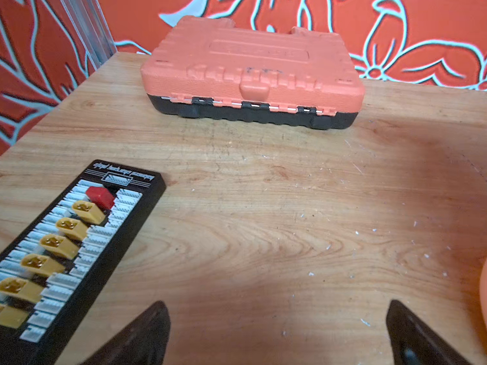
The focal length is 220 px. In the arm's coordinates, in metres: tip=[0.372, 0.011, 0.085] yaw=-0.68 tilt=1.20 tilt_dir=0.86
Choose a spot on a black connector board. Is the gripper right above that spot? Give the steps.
Black connector board: pixel (27, 301)
Going straight down, the gripper lands at: (268, 341)
Offset right in the image ~ -0.150 m
Offset up in the image ~ 0.015 m
Image right, in the arm's axes = (cos(yaw), sin(yaw)) = (cos(-0.68), sin(-0.68)) = (0.778, -0.629)
Image up, in the arm's axes = (-sin(yaw), cos(yaw)) = (0.629, 0.778)
Move = offset right * image right + offset up * image up = -0.150 * (0.778, -0.629) + 0.015 * (0.629, 0.778) = (-0.107, 0.106) m
Target = tip + move = (0.372, 0.011) + (-0.107, 0.106) = (0.265, 0.117) m
Length of the move = sqrt((-0.107)**2 + 0.106**2) = 0.151 m
Lined up (within 0.02 m)? 0.151 >= 0.02, so no
